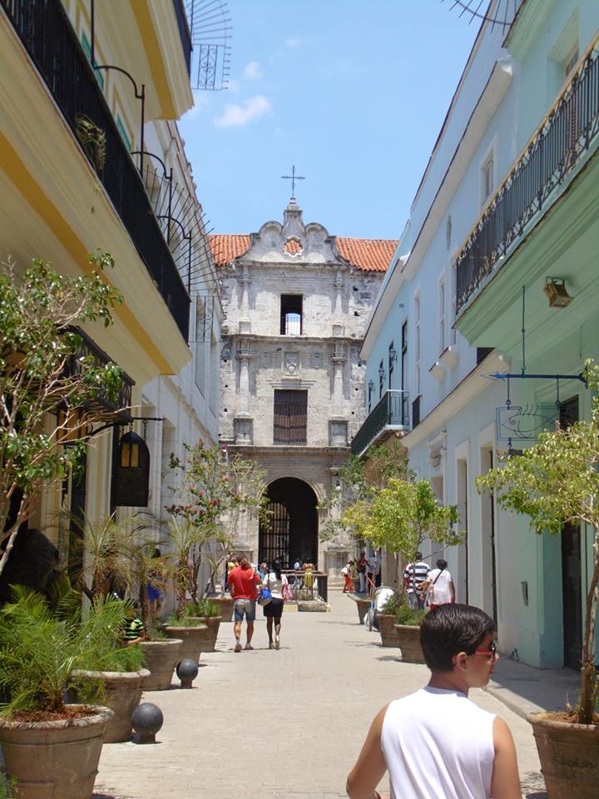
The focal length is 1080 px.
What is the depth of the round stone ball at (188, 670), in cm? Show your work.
Endpoints: (187, 658), (187, 685)
True size ≈ 28.9 cm
Size in pixels = 685 - 658 = 27 px
Distance from the camera = focal length · true size / size in pixels = 1080 · 28.9 / 27 = 1156.0 cm
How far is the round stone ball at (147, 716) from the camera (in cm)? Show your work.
Endpoints: (148, 701), (148, 733)
True size ≈ 24.5 cm
Size in pixels = 733 - 701 = 32 px
Distance from the camera = focal length · true size / size in pixels = 1080 · 24.5 / 32 = 826.9 cm
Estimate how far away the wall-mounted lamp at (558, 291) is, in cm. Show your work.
Endpoints: (558, 278), (558, 309)
True size ≈ 29.6 cm
Size in pixels = 309 - 278 = 31 px
Distance from the camera = focal length · true size / size in pixels = 1080 · 29.6 / 31 = 1031.2 cm
